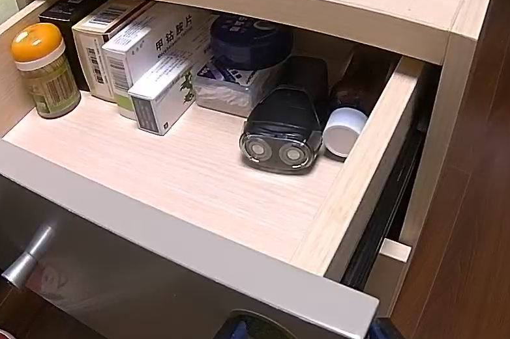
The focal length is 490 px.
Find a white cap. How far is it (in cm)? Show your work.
Position in the image: (344, 123)
Edges: (330, 153), (353, 109)
Span in the image = sqrt((353 - 330)^2 + (153 - 109)^2) = 50 px
True span: about 3.4 cm
Distance from the camera = focal length * true span / span in the image = 490 * 3.4 / 50 = 33.3 cm
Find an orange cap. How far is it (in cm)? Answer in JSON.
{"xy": [40, 38], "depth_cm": 32.6}
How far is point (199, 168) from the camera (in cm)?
34.0
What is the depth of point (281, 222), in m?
0.31
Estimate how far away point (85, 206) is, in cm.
14.4
